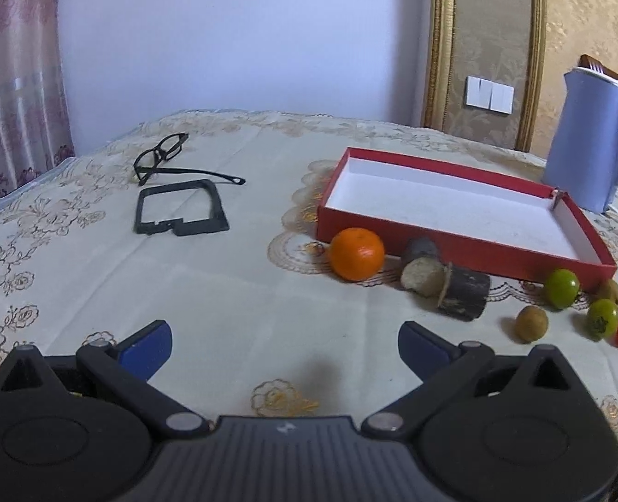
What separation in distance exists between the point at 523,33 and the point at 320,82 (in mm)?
675

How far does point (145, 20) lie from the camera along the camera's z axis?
0.803 m

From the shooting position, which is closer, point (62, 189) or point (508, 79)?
point (62, 189)

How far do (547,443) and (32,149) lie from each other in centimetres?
131.1

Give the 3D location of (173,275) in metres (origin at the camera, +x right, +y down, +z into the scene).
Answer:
(-0.104, 0.019, 0.252)

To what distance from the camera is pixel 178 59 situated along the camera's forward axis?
0.884 metres

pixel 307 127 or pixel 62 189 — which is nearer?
pixel 62 189

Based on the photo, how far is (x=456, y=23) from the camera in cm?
74.9

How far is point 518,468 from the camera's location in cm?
4.3

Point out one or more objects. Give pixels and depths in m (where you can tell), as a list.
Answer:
- red tray (470,248): 0.264 m
- blue kettle (594,139)

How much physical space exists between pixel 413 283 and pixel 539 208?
29.1cm

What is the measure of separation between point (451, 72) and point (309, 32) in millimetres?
425

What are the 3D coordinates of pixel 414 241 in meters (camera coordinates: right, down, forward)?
(0.083, -0.007, 0.260)

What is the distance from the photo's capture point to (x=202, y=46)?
0.868 meters

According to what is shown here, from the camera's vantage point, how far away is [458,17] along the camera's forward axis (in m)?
0.739

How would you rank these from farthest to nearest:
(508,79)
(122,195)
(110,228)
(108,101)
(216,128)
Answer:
(108,101), (508,79), (216,128), (122,195), (110,228)

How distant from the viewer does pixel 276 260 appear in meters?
0.276

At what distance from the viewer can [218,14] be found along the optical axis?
0.816m
